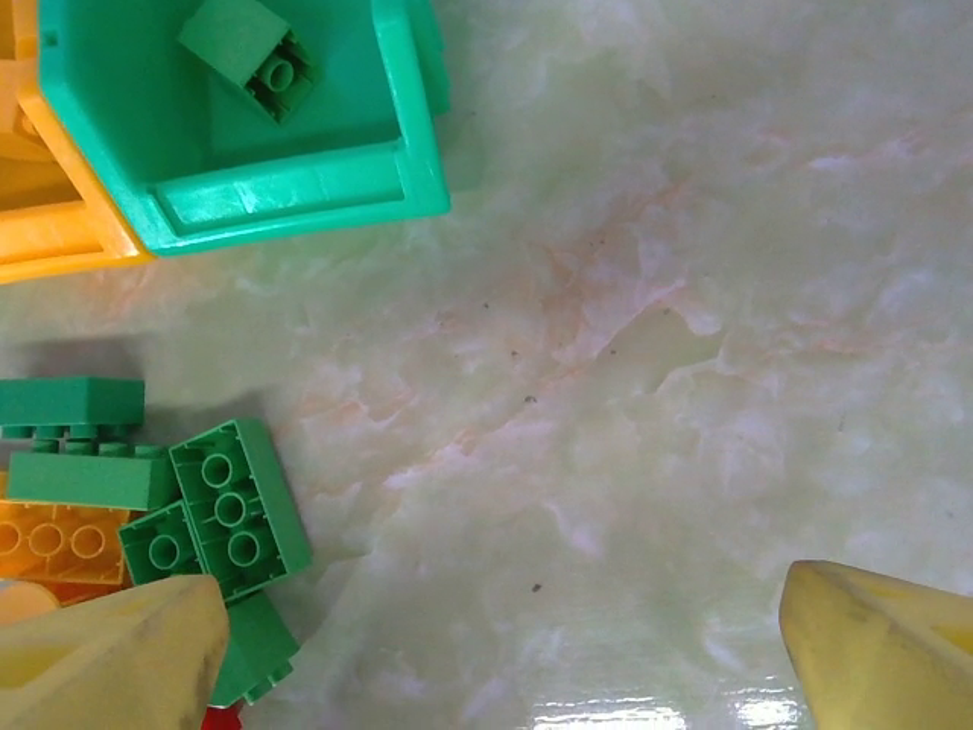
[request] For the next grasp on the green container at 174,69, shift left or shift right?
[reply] left
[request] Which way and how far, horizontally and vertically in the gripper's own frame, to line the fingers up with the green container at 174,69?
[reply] 13.3 centimeters to the left, 8.2 centimeters up.
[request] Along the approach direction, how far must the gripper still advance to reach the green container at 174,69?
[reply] About 20.2 centimeters.
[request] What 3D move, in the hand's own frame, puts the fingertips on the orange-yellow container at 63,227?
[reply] 16.7 centimeters to the left, 2.6 centimeters up, 15.9 centimeters forward.
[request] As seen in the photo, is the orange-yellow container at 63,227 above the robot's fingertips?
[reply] Yes.
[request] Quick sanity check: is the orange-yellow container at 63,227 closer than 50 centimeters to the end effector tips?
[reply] yes
